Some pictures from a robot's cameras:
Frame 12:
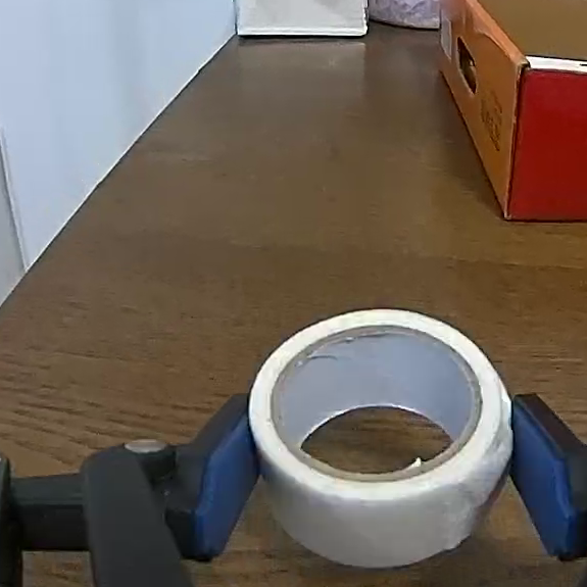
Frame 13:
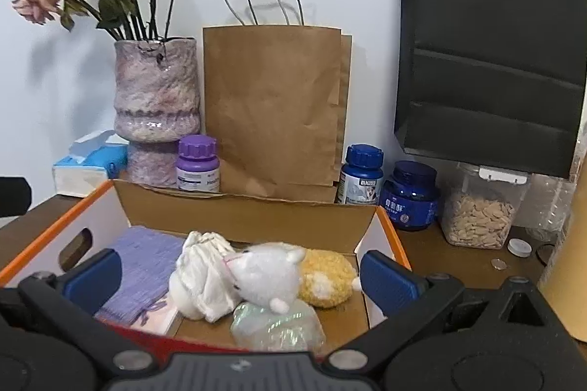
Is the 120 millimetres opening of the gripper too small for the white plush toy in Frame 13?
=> no
